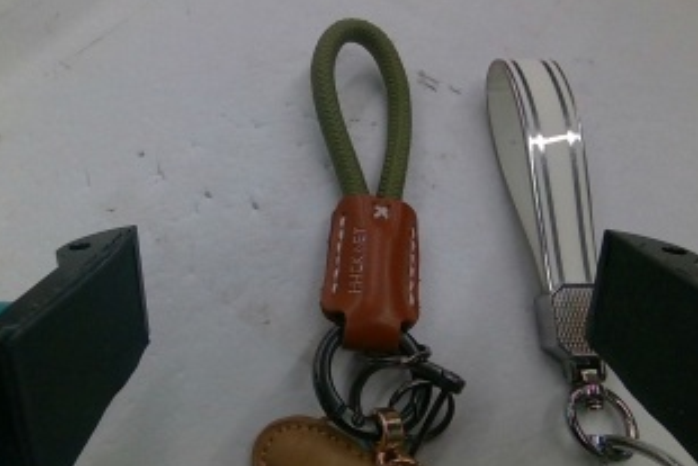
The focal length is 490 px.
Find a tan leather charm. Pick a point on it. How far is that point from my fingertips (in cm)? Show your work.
Where the fingertips would meet: at (359, 255), depth ≈ 11.4 cm
Tan leather charm: at (372, 278), depth ≈ 11.7 cm
Forward = object depth − fingertip depth = 11.7 − 11.4 = 0.3 cm
Right of the fingertips ≈ 0.3 cm
Down from the fingertips ≈ 0.6 cm
Distance = √(forward² + right² + down²) = √(0.3² + 0.3² + 0.6²) = 0.7 cm
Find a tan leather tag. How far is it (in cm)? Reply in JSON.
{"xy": [309, 460], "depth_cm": 10.5}
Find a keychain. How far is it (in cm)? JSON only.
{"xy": [343, 453], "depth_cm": 10.5}
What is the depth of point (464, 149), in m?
0.15
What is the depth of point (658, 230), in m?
0.14
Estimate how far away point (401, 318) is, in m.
0.11
